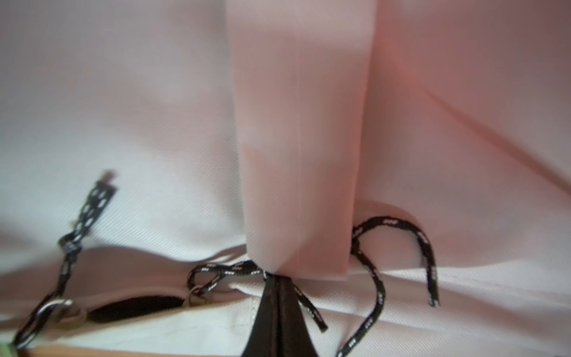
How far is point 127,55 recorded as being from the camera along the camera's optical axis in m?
0.065

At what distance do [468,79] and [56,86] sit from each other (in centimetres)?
13.4

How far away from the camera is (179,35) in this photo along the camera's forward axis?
64 millimetres

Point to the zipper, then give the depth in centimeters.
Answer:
(135,308), 9.6 centimeters

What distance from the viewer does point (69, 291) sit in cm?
9.5

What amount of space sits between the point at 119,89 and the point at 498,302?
0.178 m

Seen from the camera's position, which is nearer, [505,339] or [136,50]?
[136,50]

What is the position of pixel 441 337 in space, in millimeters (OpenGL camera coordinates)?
(79, -75, -97)

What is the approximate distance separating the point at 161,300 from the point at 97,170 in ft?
0.211

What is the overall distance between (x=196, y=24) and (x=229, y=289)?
0.106m

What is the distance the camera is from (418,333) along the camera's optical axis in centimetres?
9.8

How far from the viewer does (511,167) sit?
0.232 ft

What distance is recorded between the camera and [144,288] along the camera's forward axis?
9.9 cm

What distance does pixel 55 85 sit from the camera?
0.218 feet

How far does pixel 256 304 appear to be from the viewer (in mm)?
103

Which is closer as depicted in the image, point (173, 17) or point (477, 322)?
point (173, 17)

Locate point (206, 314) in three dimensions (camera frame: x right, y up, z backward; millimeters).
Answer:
(-35, -66, -98)

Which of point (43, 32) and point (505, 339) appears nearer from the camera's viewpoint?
point (43, 32)
